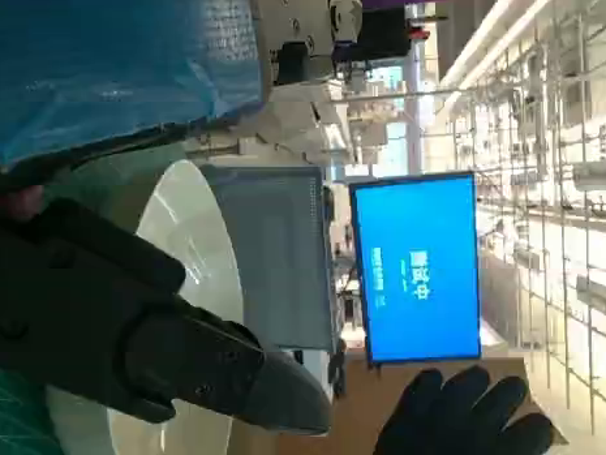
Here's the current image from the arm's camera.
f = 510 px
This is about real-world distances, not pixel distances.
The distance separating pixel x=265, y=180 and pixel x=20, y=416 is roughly 1.0 metres.
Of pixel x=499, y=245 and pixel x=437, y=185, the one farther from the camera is pixel x=499, y=245.
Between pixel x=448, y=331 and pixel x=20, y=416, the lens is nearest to pixel x=20, y=416.
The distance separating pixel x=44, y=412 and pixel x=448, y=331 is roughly 1.2 metres.
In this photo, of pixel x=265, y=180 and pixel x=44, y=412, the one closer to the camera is pixel x=44, y=412.
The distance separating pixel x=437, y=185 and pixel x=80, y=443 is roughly 1.2 metres.
